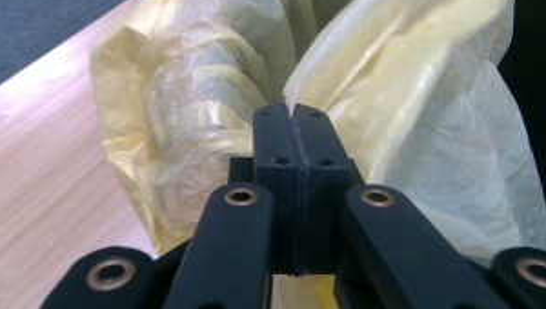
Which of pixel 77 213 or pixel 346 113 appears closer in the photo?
pixel 346 113

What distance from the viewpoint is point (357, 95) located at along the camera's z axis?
0.159 m

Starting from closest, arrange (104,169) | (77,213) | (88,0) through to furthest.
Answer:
(77,213), (104,169), (88,0)

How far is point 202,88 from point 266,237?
112 millimetres

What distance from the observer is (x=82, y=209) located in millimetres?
391

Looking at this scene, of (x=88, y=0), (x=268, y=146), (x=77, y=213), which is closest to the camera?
(x=268, y=146)

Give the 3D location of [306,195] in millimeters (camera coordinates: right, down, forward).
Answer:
(8, 9, 91)

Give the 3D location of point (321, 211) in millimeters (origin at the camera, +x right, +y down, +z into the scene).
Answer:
(11, 13, 92)

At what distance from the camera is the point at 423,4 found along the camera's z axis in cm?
17.7

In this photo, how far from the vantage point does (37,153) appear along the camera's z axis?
41.5cm

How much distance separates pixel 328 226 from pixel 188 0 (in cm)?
14.5

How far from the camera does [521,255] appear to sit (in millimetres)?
66

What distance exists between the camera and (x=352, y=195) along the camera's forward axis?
0.082 metres

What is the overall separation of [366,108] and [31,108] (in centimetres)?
42.6

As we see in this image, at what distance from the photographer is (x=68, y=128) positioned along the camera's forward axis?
0.435 m

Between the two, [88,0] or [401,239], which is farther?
[88,0]

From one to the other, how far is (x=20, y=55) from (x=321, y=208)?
145.2 centimetres

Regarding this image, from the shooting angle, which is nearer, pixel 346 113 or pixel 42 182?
pixel 346 113

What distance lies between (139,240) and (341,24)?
0.993 ft

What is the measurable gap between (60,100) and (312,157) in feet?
1.455

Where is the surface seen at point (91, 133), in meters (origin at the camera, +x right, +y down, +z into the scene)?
(-0.202, -0.023, 0.435)

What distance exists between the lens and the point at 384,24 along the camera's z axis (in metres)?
0.172

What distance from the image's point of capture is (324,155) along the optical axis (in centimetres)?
9.5
